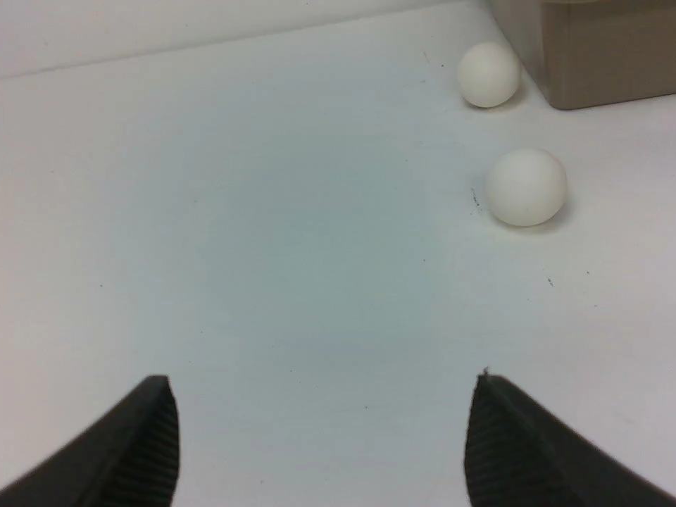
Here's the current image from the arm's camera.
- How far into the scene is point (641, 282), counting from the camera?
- Estimated at 0.297 m.
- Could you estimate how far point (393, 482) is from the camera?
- I'd say 0.245 m.
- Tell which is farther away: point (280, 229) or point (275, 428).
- Point (280, 229) is the more distant one.
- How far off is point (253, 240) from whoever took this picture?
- 0.361 m, roughly.
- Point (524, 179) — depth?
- It's about 0.312 m away.
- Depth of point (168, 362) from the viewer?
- About 0.303 m.
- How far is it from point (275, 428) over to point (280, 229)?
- Roughly 0.130 m in a straight line.
